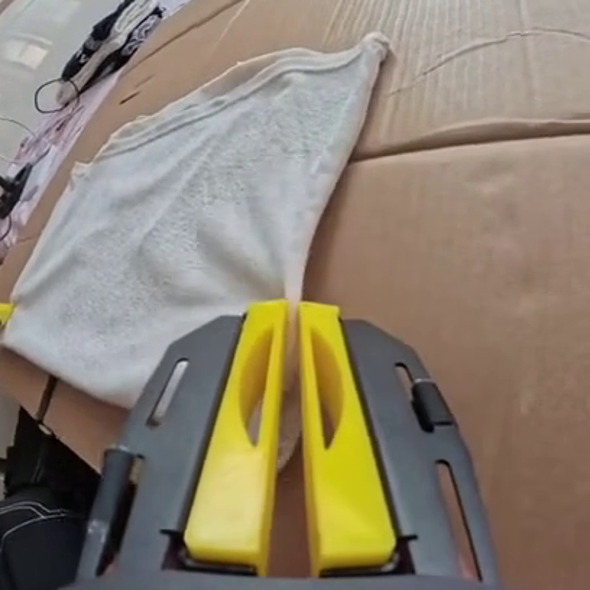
Question: What's nearer the camera in this picture, the point at <125, 142> or the point at <276, 132>?
Answer: point at <276, 132>

Question: distance from camera to the point at <93, 31>? Give it in cm. No need to be exact. Digits only.
Answer: 139

Question: Estimate depth: the point at <120, 16>. Give it in cm. No need to be exact. Digits only.
Answer: 136

Question: Taking the point at <208, 288> as the closer one, how much farther is the point at <236, 70>? Give it in cm. No need to be exact. Digits only.
Answer: 17

